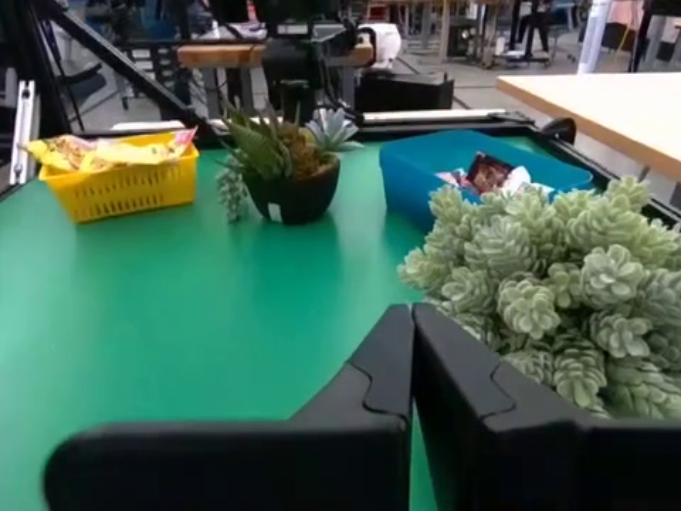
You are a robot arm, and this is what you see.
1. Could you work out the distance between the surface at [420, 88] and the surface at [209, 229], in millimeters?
~2230 mm
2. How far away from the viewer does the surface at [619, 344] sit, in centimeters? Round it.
~16 cm
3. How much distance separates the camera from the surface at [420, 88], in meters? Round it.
~2.45 m
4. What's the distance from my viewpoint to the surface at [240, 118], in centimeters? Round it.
~44 cm
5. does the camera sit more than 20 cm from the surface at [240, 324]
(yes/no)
yes
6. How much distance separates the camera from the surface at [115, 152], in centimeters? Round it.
~50 cm
